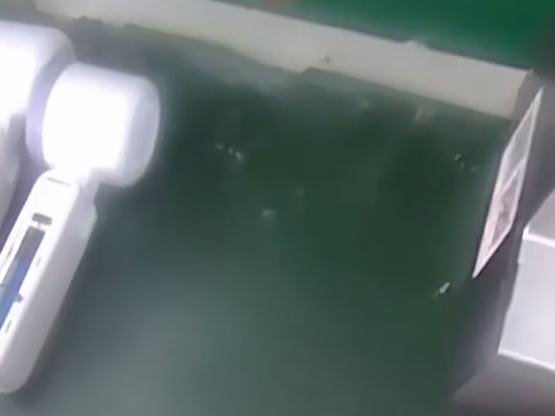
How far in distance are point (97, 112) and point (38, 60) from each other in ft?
0.142

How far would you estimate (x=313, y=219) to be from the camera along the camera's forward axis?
1.255 ft

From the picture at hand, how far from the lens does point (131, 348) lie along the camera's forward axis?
342mm

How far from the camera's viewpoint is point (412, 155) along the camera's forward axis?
1.296 ft

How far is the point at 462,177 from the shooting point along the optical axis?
390 millimetres

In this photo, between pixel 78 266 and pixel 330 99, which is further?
pixel 330 99

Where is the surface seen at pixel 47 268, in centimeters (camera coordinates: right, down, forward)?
(-10.6, 2.8, 32.0)

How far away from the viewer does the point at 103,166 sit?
354mm

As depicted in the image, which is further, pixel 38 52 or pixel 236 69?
pixel 236 69

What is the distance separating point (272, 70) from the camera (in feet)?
1.342

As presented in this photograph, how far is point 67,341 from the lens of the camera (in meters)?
0.340

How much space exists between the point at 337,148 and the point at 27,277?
0.180m

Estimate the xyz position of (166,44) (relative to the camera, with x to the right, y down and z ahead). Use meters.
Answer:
(-0.066, -0.097, 0.419)

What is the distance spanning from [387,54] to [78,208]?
0.689 feet

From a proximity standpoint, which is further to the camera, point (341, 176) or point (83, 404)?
point (341, 176)

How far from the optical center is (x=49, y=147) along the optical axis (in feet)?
1.128

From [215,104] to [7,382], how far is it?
7.21 inches

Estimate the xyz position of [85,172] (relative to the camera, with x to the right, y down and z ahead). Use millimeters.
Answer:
(-96, -17, 348)

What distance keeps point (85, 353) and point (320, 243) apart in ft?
0.438

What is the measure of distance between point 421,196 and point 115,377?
0.613 ft

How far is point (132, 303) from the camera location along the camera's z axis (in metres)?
0.347
